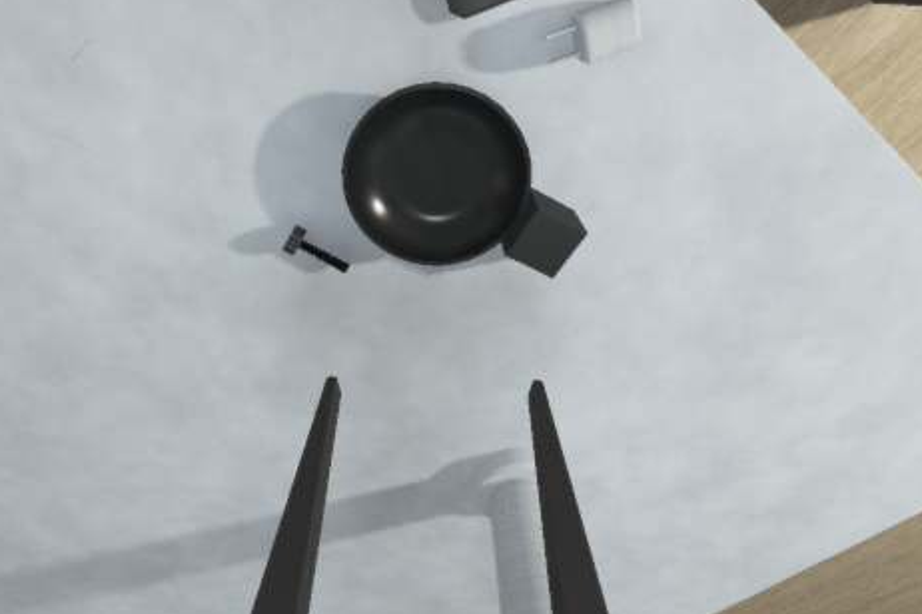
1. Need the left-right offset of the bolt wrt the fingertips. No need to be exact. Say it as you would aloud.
eight centimetres to the left
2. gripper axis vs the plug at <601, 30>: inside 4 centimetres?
nope
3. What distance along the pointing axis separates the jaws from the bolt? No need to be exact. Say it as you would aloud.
sixteen centimetres
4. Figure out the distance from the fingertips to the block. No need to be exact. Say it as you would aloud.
nineteen centimetres
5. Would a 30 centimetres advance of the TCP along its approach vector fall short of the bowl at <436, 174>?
nope
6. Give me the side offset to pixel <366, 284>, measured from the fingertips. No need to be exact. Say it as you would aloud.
five centimetres to the left
